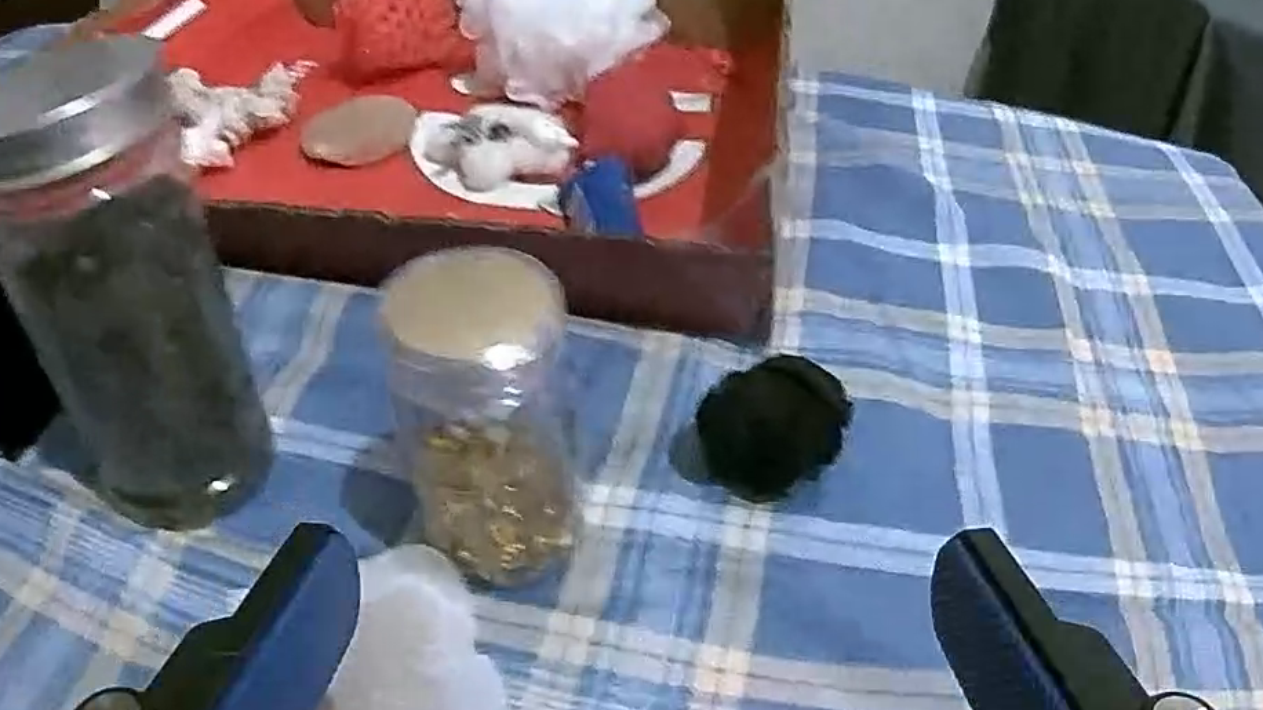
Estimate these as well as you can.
Left/right direction to push the metal-lidded jar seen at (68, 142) to the black pom-pom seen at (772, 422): right.
Against the metal-lidded jar, in depth from the camera, the black pom-pom is farther.
The way the metal-lidded jar must go, vertically in the frame, to land at the black pom-pom is down.
